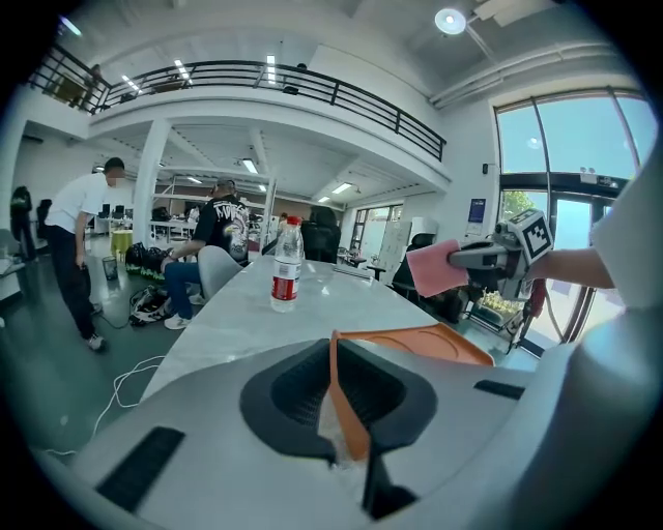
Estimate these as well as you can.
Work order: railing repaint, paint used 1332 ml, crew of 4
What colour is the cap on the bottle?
Red

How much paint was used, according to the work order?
1332 ml

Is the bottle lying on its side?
No, the bottle is standing upright.

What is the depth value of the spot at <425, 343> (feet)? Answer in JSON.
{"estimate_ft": 0.7}

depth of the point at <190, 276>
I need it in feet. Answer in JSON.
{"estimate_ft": 3.0}

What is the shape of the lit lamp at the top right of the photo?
The lamp is round.

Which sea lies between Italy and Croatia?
The Adriatic Sea lies between Italy and Croatia.

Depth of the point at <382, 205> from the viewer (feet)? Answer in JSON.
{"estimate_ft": 14.7}

